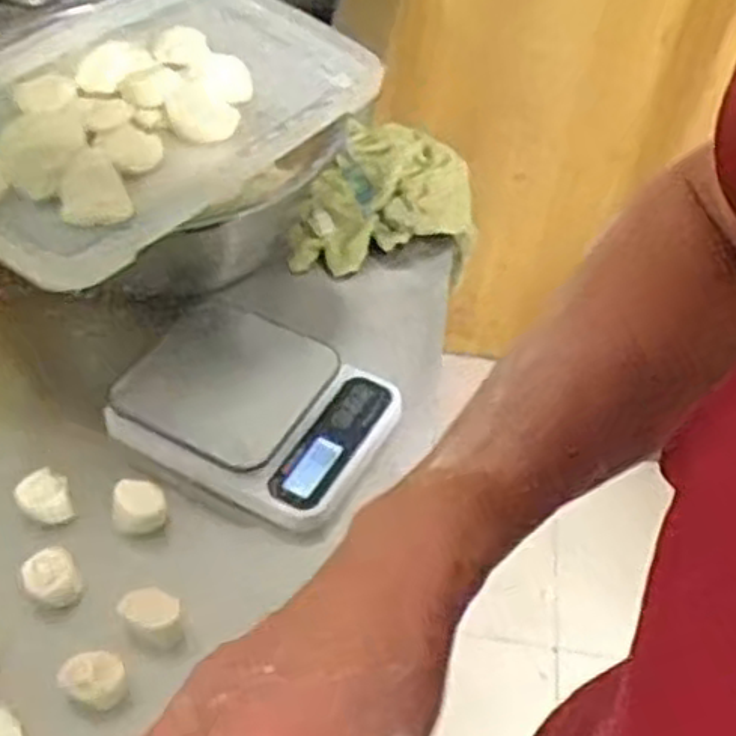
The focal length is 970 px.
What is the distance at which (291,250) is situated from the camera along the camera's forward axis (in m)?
0.857

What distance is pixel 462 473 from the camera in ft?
1.235

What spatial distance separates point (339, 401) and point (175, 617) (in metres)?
0.216

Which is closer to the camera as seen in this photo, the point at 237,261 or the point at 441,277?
the point at 237,261

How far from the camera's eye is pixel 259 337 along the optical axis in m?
0.768

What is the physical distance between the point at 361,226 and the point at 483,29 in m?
0.632

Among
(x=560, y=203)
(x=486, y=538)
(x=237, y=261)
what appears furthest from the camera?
(x=560, y=203)

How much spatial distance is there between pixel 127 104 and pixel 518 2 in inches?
29.80

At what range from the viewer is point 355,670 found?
0.324 meters

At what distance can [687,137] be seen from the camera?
4.837ft

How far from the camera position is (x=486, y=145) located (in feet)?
4.835

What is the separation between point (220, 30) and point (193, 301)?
0.232m

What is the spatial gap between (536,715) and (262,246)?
930 mm

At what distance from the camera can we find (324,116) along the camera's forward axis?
786 mm

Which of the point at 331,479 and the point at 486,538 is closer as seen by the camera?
the point at 486,538

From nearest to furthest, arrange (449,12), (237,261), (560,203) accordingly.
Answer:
1. (237,261)
2. (449,12)
3. (560,203)

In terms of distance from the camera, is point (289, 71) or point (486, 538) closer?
point (486, 538)

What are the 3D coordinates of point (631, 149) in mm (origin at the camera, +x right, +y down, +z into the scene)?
(405, -336, 1512)

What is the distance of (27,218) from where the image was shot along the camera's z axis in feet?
2.266

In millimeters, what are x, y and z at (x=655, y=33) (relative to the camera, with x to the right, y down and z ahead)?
(399, -464, 1365)

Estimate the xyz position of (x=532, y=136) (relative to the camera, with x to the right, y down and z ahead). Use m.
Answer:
(0.246, -0.348, 1.466)

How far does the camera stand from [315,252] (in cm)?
86.2

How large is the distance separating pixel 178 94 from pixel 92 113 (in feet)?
0.226
